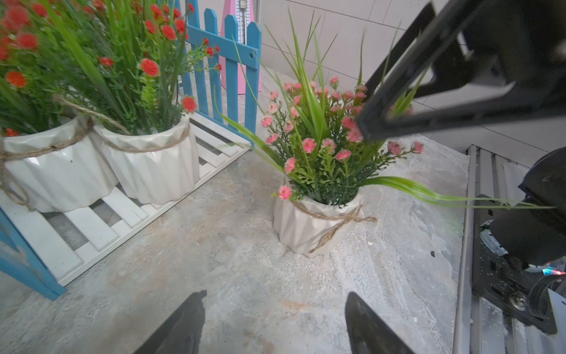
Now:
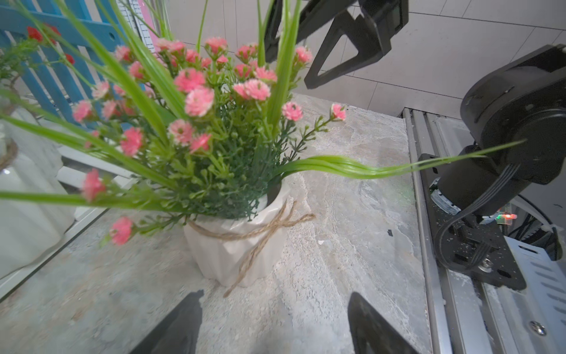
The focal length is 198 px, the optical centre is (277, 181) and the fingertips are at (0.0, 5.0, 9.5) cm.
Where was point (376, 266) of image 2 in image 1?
[414, 275]
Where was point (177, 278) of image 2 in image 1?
[261, 236]
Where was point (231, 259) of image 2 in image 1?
[312, 232]
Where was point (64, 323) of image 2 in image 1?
[193, 242]
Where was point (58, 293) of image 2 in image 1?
[187, 223]
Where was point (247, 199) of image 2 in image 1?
[336, 192]
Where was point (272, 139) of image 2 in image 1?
[370, 158]
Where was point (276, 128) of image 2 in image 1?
[374, 152]
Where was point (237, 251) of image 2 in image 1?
[319, 227]
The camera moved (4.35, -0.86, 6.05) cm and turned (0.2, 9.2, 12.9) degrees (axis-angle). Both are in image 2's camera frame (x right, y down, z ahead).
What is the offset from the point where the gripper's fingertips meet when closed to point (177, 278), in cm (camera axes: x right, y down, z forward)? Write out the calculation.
Match in image 1: (261, 236)
Lens distortion: small
Without the rotation = (261, 236) rotated by (-0.2, -9.2, -12.9) degrees = (242, 244)
Shift in x = 242 - 177 = 65 px
Pixels from centre = 242 - 277 = -35 px
Depth = (focal length × move right - pixels from centre × move ahead) / shift = (198 × 4.35 - (-35) × 6.05) / 65 = (861.3 - (-211.75)) / 65 = 1073.05 / 65 = 16.5 cm
Right of the camera ≈ -8.3 cm
Down from the camera ≈ 7.5 cm
Offset = (right, down, depth) - fingertips = (-8.3, 7.5, 16.5) - (0.0, 5.0, 9.5) = (-8.3, 2.5, 7.0) cm
Between the fingers? no
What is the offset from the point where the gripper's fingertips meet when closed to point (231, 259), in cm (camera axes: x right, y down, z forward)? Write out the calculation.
Match in image 1: (312, 232)
Lens distortion: small
Without the rotation = (312, 232) rotated by (-0.2, -9.2, -12.9) degrees = (290, 226)
Shift in x = 290 - 231 = 59 px
Pixels from centre = 290 - 277 = 13 px
Depth = (focal length × move right - pixels from centre × move ahead) / shift = (198 × 4.35 - 13 × 6.05) / 59 = (861.3 - 78.65) / 59 = 782.65 / 59 = 13.3 cm
Right of the camera ≈ -3.1 cm
Down from the camera ≈ 4.9 cm
Offset = (right, down, depth) - fingertips = (-3.1, 4.9, 13.3) - (0.0, 5.0, 9.5) = (-3.1, -0.1, 3.8) cm
Between the fingers? no
